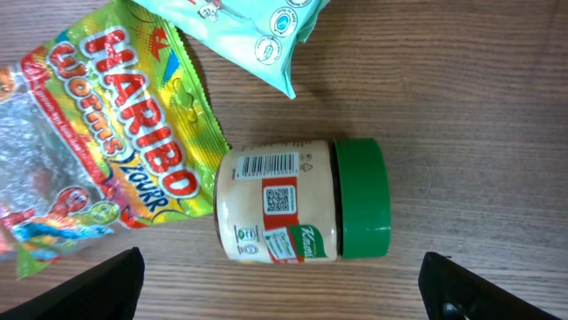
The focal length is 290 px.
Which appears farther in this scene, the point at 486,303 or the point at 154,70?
the point at 154,70

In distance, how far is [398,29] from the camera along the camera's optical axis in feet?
0.556

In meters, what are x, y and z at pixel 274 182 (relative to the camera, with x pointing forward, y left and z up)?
(0.139, 0.003, -0.011)

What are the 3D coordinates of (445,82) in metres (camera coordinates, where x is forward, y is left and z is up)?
(0.175, -0.100, 0.047)

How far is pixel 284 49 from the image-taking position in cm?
14.9

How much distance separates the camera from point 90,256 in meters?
0.234

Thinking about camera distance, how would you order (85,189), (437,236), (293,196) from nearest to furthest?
(293,196), (85,189), (437,236)

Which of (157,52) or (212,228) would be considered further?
(212,228)

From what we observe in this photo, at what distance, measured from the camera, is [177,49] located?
177mm

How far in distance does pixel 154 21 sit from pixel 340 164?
0.452 ft

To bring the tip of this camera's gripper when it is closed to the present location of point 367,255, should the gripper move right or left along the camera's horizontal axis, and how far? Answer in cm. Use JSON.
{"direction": "right", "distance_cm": 4.3}

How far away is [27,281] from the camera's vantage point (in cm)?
24.8

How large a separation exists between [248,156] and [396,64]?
10.7 centimetres

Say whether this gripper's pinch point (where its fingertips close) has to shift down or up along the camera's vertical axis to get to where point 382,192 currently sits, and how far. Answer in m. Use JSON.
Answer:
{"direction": "up", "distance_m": 0.019}

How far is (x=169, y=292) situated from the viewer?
23.7cm

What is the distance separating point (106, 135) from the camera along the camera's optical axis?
0.570ft

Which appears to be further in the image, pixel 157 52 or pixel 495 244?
pixel 495 244

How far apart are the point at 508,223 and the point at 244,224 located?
0.184 metres

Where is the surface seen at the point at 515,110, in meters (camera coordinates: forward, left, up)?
(0.176, -0.144, 0.030)

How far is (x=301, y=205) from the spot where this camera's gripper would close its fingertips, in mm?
42

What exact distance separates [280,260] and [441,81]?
0.142 metres

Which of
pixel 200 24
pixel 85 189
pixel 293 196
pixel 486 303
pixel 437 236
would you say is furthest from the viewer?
pixel 437 236

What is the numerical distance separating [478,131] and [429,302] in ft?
0.448

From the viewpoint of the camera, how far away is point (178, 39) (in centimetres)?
17.7

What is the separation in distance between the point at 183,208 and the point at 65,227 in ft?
0.248

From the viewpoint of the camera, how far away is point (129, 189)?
186 millimetres

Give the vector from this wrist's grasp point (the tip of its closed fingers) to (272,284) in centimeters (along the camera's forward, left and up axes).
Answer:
(13.1, 0.6, -6.3)
